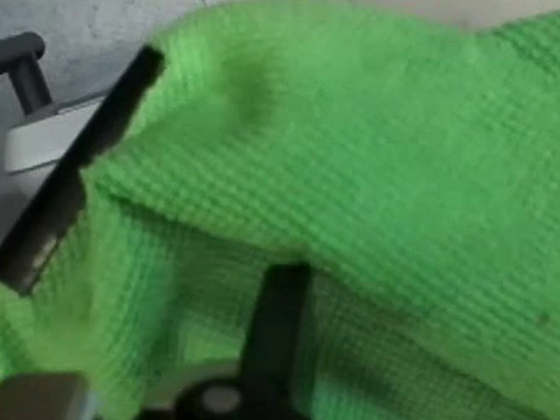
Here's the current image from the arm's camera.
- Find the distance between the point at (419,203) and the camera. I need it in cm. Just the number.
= 16.1
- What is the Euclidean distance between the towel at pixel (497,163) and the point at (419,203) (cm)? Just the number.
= 1.8
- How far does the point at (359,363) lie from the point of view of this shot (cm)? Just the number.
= 16.9
